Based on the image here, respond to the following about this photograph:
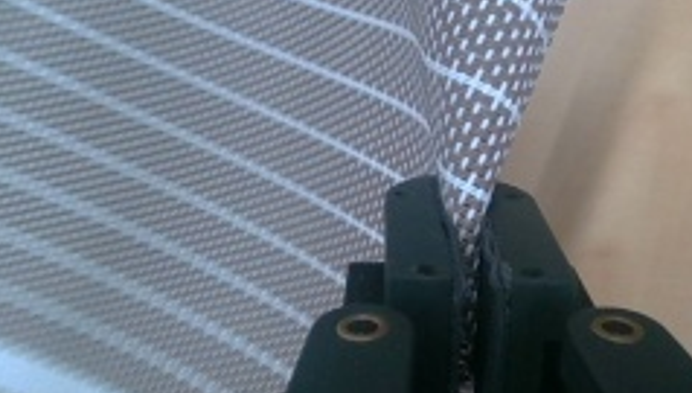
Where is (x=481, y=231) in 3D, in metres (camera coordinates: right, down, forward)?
(0.021, 0.005, 0.096)

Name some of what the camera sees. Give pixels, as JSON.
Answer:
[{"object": "mat", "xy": [469, 330]}]

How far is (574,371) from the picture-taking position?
2.75 inches

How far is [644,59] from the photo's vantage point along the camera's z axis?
150 millimetres

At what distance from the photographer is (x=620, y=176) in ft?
0.483

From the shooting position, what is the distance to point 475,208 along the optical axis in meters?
0.096

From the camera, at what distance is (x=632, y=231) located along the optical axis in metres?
0.145

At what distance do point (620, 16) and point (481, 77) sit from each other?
81mm

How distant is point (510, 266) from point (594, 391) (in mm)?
22

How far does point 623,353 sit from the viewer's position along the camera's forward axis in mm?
68

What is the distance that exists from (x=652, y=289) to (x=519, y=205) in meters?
0.064

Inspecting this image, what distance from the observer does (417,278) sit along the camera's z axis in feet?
0.266

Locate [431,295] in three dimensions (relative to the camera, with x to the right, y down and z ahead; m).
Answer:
(0.011, 0.013, 0.081)

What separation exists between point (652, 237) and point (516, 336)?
82 mm

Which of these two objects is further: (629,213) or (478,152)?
(629,213)

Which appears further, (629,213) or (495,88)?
(629,213)

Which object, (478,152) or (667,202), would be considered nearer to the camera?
(478,152)

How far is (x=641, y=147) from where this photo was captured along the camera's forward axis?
147mm
